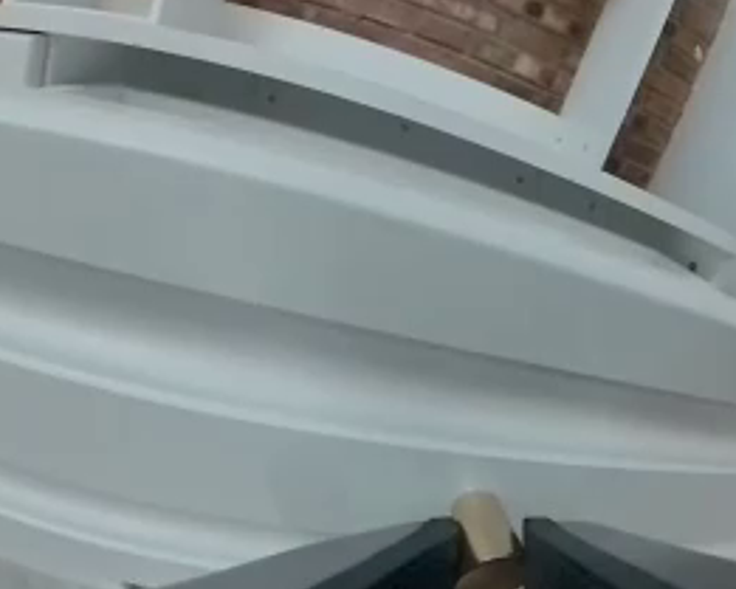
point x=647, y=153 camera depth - 859 millimetres
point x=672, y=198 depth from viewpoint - 808 millimetres
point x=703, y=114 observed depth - 731 millimetres
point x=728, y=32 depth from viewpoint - 658 millimetres
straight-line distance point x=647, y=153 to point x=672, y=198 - 138 millimetres
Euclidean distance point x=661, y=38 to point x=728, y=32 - 175 millimetres
